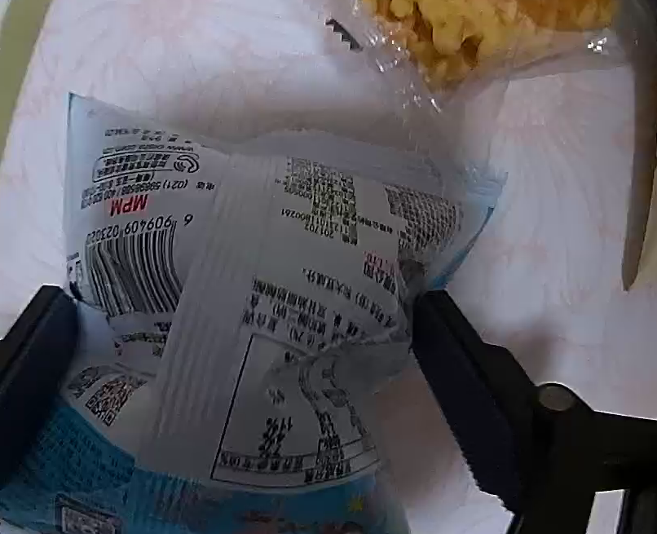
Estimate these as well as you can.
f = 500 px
Answer this for the image: the blue-and-white packet located at x=246, y=316 closer to the camera than the spot at x=351, y=130? Write 1 for yes and 0 for no.
1

Let me know the depth of the spot at x=518, y=101. Measure in cm.
Around 13.9cm.

Measure how far the spot at x=518, y=101 and the blue-and-white packet located at x=246, y=316 are from each other. Measure in cm.
Around 10.6cm.

Which one is more in the foreground, the spot at x=644, y=105 or the spot at x=297, y=335?
The spot at x=297, y=335.

